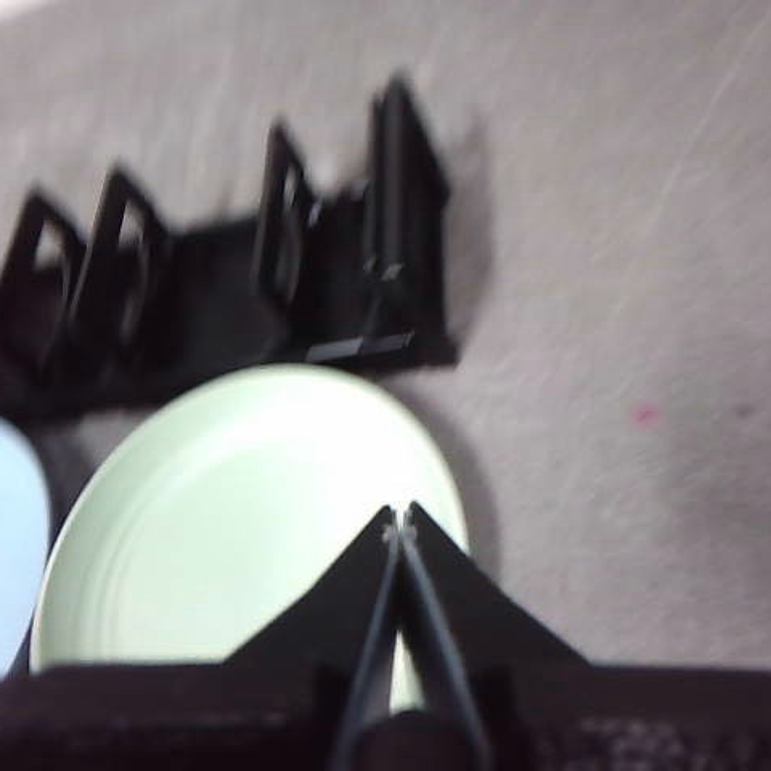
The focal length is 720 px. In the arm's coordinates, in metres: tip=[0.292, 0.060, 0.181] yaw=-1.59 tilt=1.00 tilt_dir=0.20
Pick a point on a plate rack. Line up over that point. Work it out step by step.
Plate rack: pixel (387, 209)
Spot straight below the gripper: (541, 698)
Offset right in the picture ≈ -0.032 m
Offset up in the picture ≈ 0.175 m
Picture right, in the arm's axes = (cos(yaw), sin(yaw)) = (cos(-1.59), sin(-1.59)) = (-0.019, -1.000)
Picture up, in the arm's axes = (-sin(yaw), cos(yaw)) = (1.000, -0.019)
Move = offset right · picture right + offset up · picture up = -0.032 · (-0.019, -1.000) + 0.175 · (1.000, -0.019) = (0.176, 0.029) m
Target = tip + move = (0.292, 0.060) + (0.176, 0.029) = (0.468, 0.089) m
Distance to move = √(0.176² + 0.029²) = 0.178 m
Lined up before moving (within 0.02 m)? 0.178 ≥ 0.02, so no
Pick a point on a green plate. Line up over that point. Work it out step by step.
Green plate: pixel (246, 514)
Spot straight below the gripper: (541, 698)
Offset right in the picture ≈ -0.132 m
Offset up in the picture ≈ 0.087 m
Picture right, in the arm's axes = (cos(yaw), sin(yaw)) = (cos(-1.59), sin(-1.59)) = (-0.019, -1.000)
Picture up, in the arm's axes = (-sin(yaw), cos(yaw)) = (1.000, -0.019)
Move = offset right · picture right + offset up · picture up = -0.132 · (-0.019, -1.000) + 0.087 · (1.000, -0.019) = (0.090, 0.130) m
Target = tip + move = (0.292, 0.060) + (0.090, 0.130) = (0.382, 0.190) m
Distance to move = √(0.090² + 0.130²) = 0.158 m
Lined up before moving (within 0.02 m)? 0.158 ≥ 0.02, so no
